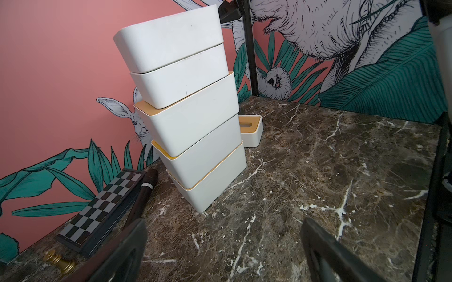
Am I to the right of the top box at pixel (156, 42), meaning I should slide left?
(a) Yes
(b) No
(a) Yes
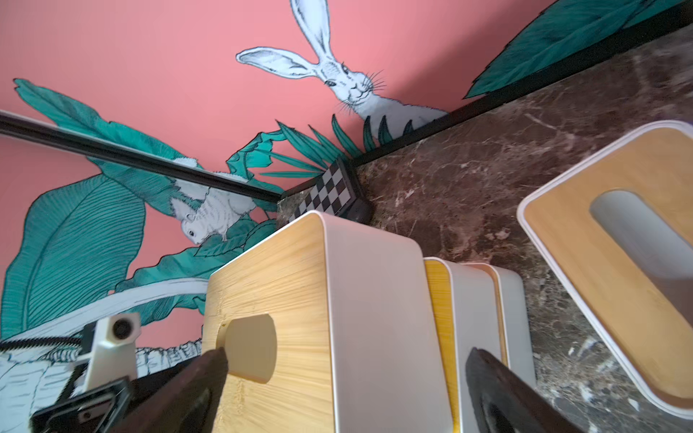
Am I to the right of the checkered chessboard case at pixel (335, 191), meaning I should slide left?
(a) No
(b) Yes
(b) Yes
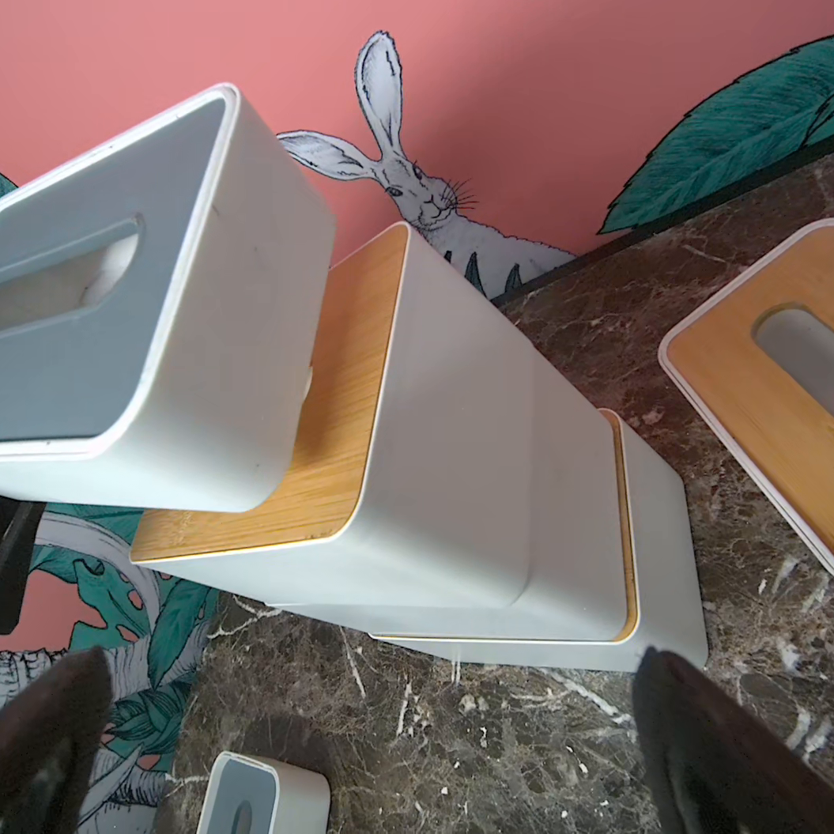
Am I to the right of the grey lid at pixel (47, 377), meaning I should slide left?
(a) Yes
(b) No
(a) Yes
